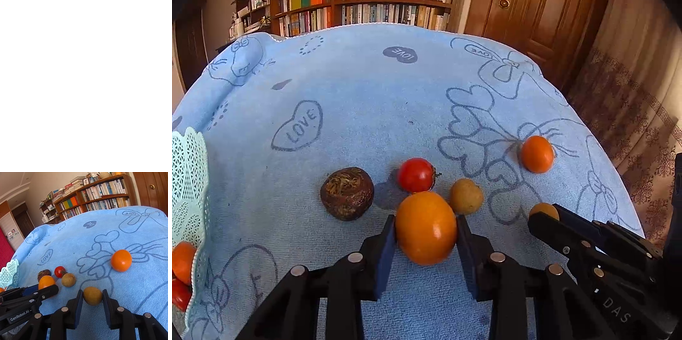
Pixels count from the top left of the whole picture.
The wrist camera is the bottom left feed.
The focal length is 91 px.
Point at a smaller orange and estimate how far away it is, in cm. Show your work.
Location: (121, 260)
Opposite edges: (113, 254), (130, 266)
Size in pixels = √((130 - 113)² + (266 - 254)²) = 21 px
True size ≈ 3.6 cm
Distance = focal length × true size / size in pixels = 91 × 3.6 / 21 = 15.6 cm
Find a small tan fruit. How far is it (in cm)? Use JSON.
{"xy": [93, 296], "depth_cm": 11.2}
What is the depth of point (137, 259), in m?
0.16
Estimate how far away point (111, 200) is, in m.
0.93
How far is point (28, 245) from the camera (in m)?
0.39
